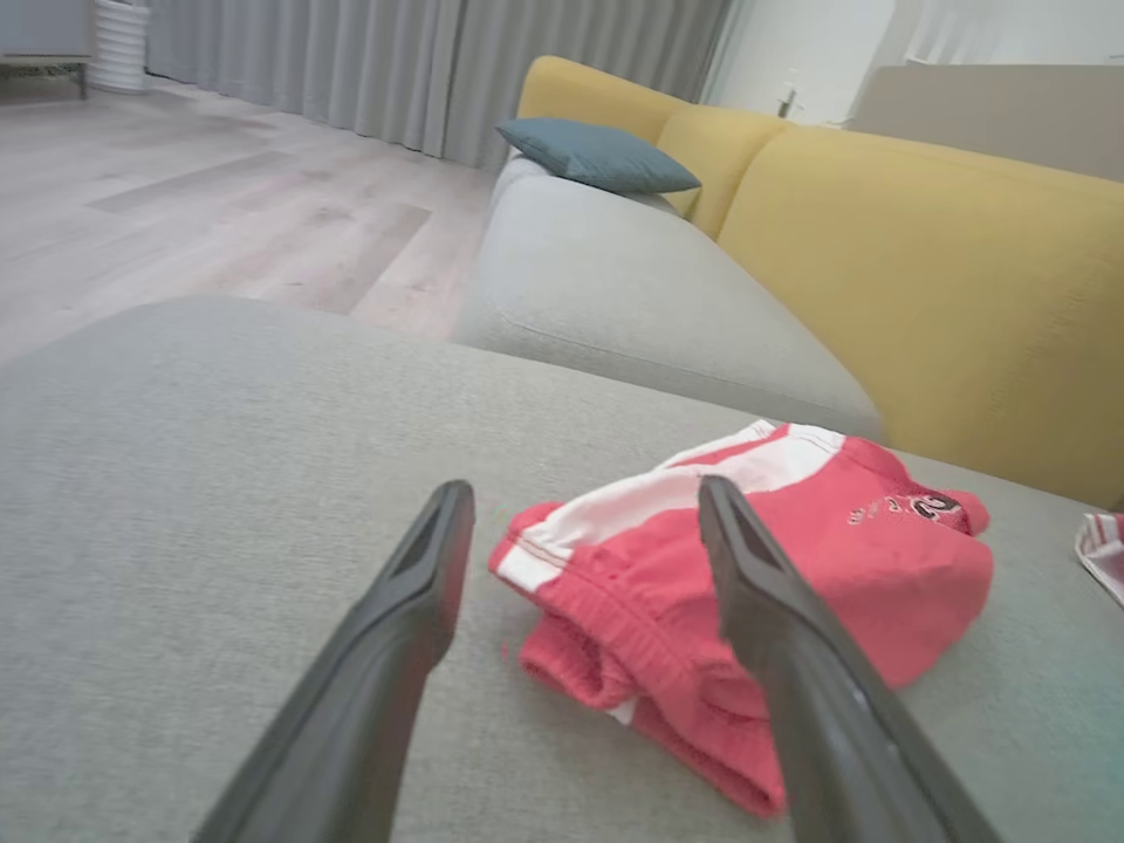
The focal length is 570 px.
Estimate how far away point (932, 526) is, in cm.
28.0
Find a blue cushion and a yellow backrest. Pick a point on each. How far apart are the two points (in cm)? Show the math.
Blue cushion: at (589, 153), depth: about 158.6 cm
Yellow backrest: at (1032, 302), depth: about 63.0 cm
Offset in the image plane: about 81.5 cm
Depth offset = 158.6 - 63.0 = 95.6 cm
Total distance = sqrt(offset in the image plane^2 + depth offset^2) = sqrt(81.5^2 + 95.6^2) = 125.6 cm
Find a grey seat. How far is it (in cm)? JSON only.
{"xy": [116, 530], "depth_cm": 21.9}
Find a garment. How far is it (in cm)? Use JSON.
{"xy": [600, 554], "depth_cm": 20.7}
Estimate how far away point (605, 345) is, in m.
0.646
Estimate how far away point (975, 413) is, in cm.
68.4
